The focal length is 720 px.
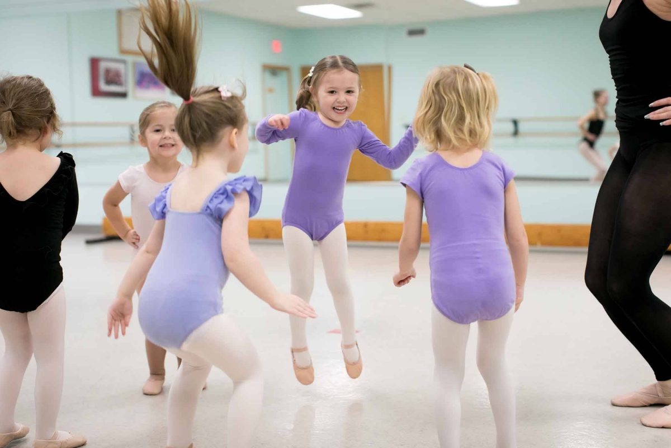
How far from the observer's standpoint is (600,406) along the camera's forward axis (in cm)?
266

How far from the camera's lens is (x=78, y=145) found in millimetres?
8555

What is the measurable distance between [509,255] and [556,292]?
2874 mm

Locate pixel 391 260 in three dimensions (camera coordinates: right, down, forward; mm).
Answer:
(488, 318, 6215)

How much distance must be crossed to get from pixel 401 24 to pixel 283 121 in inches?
242

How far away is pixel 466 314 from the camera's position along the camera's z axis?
1985mm

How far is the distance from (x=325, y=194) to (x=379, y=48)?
607 cm

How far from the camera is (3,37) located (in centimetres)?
866

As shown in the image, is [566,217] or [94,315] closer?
[94,315]

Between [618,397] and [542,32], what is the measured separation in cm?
695

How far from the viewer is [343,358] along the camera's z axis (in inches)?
125

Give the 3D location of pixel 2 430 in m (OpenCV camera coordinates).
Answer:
(-1.11, 0.69, 2.39)

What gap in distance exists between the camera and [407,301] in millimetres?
4527

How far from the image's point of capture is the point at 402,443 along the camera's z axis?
2.37 metres

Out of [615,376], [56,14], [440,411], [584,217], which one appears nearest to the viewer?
[440,411]

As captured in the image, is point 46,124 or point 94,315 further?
point 94,315

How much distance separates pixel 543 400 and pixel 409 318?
140 cm

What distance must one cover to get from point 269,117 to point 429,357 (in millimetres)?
1330

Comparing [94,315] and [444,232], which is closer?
[444,232]

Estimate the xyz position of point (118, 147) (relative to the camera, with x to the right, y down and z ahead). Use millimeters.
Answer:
(-2653, -939, 8734)

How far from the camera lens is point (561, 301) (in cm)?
447

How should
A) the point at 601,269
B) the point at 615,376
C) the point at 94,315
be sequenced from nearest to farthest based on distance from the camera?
the point at 601,269
the point at 615,376
the point at 94,315

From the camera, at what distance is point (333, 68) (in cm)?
286
